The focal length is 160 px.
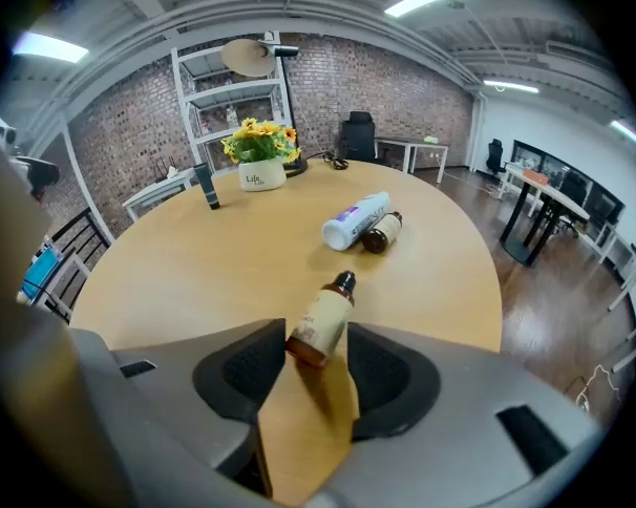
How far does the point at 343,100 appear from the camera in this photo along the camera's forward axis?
5.747ft

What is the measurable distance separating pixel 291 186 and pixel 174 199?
52.2 cm

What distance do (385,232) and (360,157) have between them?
235.8cm

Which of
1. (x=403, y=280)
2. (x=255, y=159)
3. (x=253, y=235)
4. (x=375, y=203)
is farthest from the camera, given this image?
(x=255, y=159)

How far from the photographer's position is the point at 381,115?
2061mm

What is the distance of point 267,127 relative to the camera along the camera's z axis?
314 millimetres

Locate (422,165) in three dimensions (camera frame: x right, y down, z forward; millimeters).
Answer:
(2498, -2059, 3040)

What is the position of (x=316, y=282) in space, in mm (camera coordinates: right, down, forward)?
(-2, 30, 163)

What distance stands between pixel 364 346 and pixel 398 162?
12.151ft

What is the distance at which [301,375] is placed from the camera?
0.328ft

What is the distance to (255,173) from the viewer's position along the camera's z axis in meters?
0.356

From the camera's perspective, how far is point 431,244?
191 millimetres

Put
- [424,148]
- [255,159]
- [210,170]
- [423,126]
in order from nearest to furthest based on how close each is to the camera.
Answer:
1. [255,159]
2. [210,170]
3. [423,126]
4. [424,148]

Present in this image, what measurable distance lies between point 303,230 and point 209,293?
0.502 feet

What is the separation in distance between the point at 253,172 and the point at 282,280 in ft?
1.067

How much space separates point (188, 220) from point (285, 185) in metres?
0.270

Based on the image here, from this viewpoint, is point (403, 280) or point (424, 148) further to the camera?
point (424, 148)

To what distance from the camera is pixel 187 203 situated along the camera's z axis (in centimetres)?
41.8

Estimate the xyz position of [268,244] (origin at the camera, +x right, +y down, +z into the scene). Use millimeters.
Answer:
(-71, -14, 218)

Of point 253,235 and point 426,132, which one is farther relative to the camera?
point 426,132

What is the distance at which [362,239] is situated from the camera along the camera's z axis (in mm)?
183

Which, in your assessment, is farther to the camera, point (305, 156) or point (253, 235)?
point (305, 156)

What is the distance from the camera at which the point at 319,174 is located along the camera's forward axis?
1.505 feet
